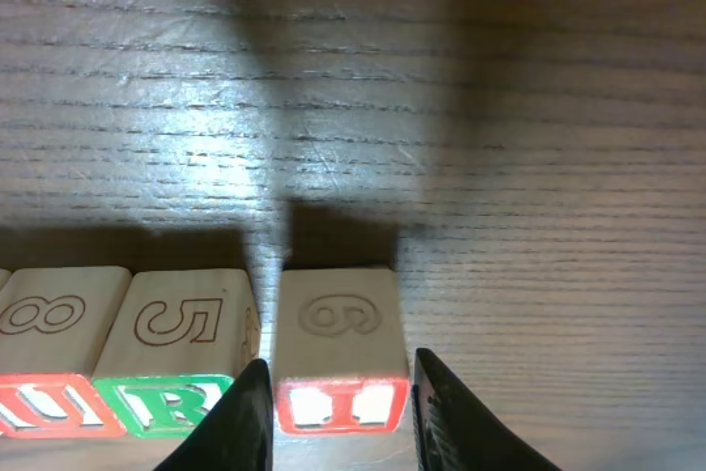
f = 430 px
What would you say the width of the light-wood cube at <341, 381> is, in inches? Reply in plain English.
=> The light-wood cube at <341, 381>: about 1.1 inches.
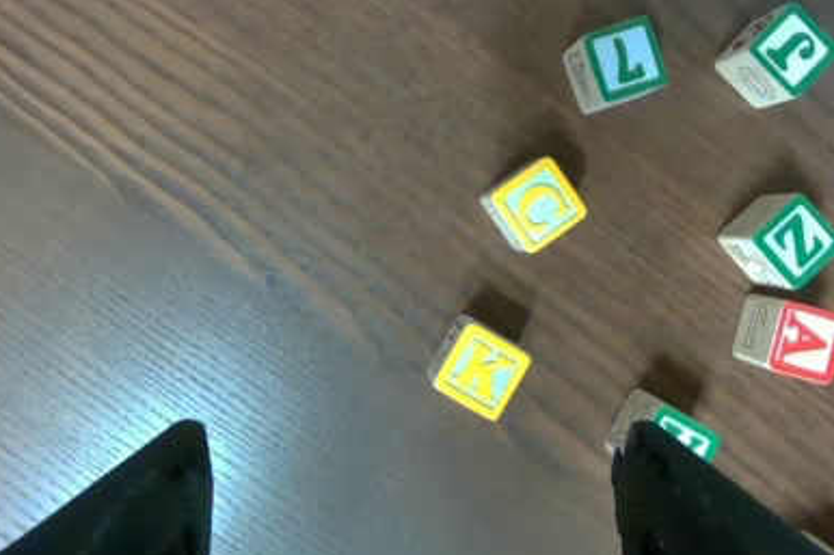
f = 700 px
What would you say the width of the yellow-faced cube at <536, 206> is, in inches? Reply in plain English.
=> The yellow-faced cube at <536, 206>: about 1.3 inches.
